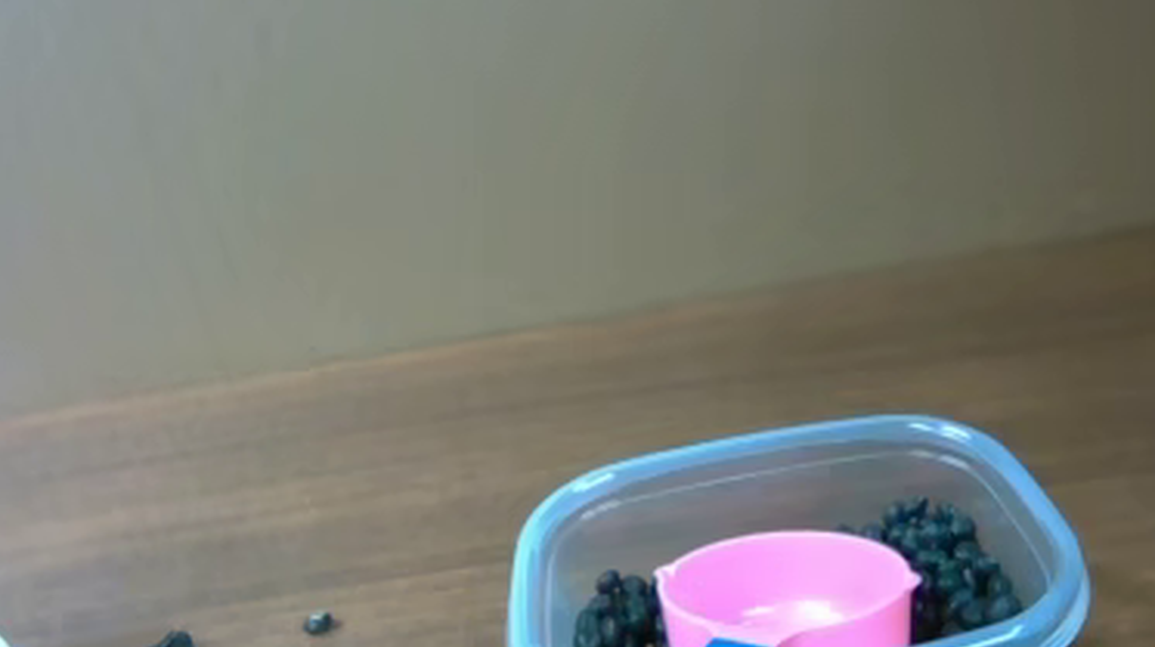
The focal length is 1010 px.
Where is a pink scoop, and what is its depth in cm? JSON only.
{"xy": [784, 592], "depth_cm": 31.4}
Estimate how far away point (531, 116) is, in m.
0.579
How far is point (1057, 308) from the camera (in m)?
0.567
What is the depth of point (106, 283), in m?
0.590
